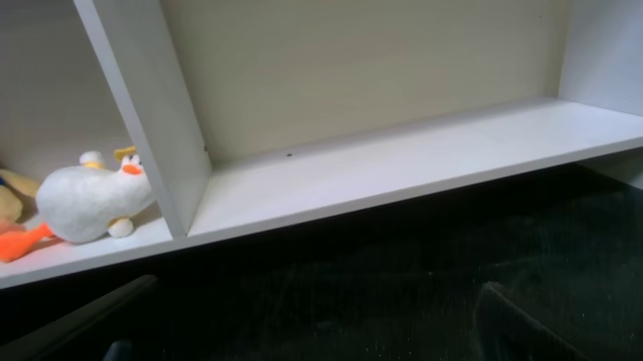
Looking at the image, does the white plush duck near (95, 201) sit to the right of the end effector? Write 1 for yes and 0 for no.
0

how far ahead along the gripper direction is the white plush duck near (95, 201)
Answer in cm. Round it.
19

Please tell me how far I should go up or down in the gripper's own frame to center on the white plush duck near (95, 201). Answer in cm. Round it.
9 down

